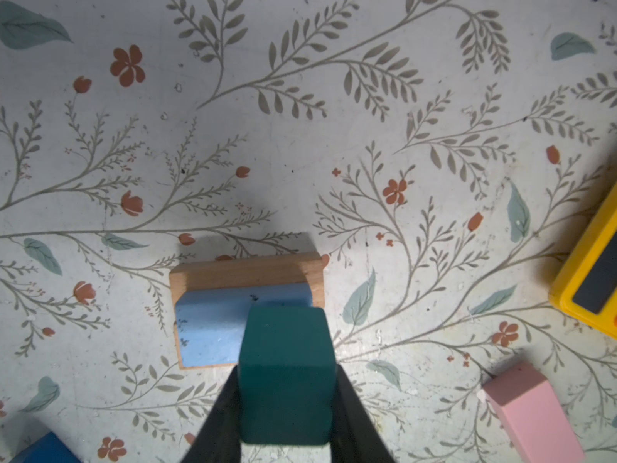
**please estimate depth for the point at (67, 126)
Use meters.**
0.115 meters

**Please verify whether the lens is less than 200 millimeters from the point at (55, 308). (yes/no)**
Yes

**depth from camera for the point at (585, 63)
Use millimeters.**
143 millimeters

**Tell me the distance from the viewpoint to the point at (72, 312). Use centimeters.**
13.0 centimeters

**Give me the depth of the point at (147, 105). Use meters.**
0.118 meters

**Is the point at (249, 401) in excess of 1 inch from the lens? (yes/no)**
Yes

